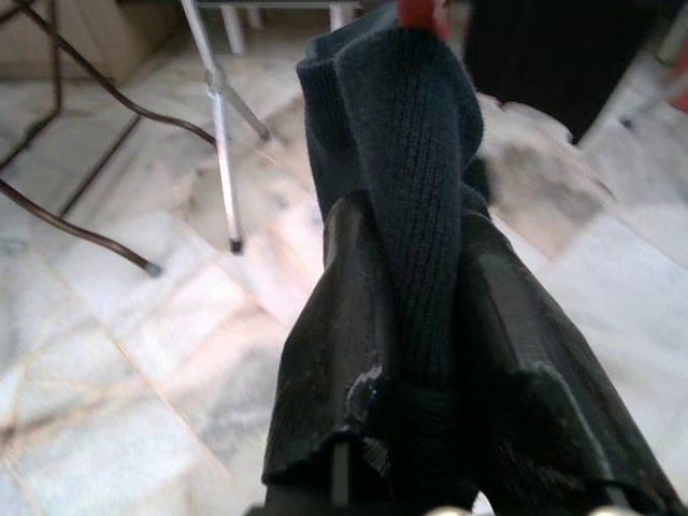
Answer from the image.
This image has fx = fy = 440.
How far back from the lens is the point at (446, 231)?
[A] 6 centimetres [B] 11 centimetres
[A]

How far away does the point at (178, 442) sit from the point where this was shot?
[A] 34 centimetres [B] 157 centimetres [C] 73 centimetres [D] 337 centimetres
[C]

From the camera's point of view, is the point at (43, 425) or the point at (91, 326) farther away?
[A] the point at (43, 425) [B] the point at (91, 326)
[B]

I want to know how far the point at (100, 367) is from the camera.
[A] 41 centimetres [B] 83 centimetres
[B]

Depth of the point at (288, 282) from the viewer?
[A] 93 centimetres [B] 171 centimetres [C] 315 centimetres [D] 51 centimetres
[A]

